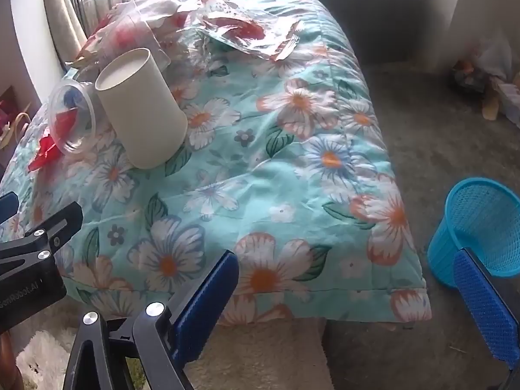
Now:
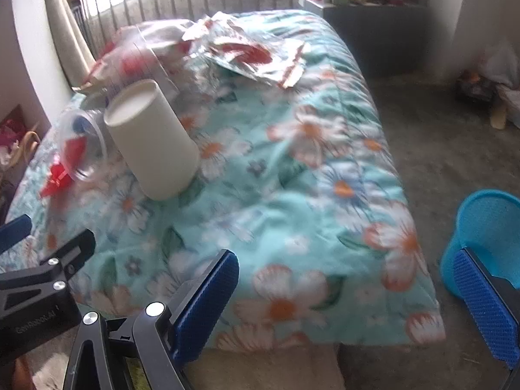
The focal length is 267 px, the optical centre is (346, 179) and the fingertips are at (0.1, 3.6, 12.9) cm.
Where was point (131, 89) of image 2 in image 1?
[124, 56]
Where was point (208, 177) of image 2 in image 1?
[195, 146]
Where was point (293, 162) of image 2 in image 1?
[281, 133]
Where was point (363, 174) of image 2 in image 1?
[351, 146]
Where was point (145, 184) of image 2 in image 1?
[132, 153]
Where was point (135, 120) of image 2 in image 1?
[126, 84]
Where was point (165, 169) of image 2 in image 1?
[152, 137]
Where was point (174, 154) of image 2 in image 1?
[163, 121]
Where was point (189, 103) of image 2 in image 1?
[180, 76]
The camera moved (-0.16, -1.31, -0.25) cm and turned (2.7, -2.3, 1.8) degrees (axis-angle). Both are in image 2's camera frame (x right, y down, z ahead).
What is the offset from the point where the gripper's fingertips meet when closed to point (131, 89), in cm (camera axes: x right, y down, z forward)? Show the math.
In image 1: (124, 56)
Lens distortion: too large to triangulate
Depth ~ 15.2 cm
Right of the camera ~ -17.3 cm
Down from the camera ~ -7.3 cm
From the fingertips = (right, down, depth) - fingertips = (-17.3, -7.3, 15.2) - (0.1, 3.6, 12.9) = (-17.4, -10.9, 2.3) cm
Would the fingertips close on that exact spot? no
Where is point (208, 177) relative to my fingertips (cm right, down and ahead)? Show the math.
In image 1: (195, 146)
Lens distortion: too large to triangulate
Depth ~ 20.5 cm
Right of the camera ~ -11.8 cm
Down from the camera ~ -0.2 cm
From the fingertips = (right, down, depth) - fingertips = (-11.8, -0.2, 20.5) - (0.1, 3.6, 12.9) = (-11.9, -3.8, 7.6) cm
Would the fingertips close on that exact spot? no
